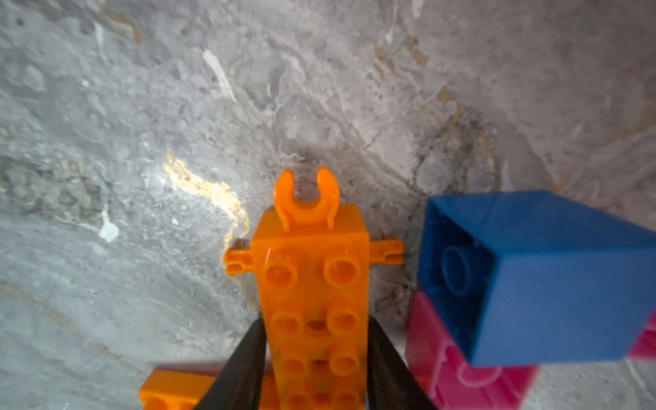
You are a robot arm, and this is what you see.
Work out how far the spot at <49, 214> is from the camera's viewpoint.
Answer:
7.9 centimetres.
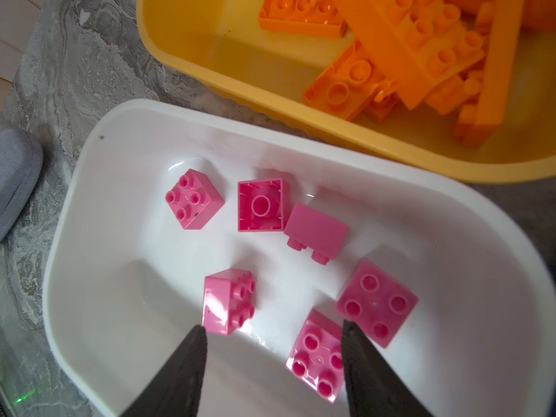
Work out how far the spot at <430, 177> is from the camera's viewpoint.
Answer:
8.8 centimetres.
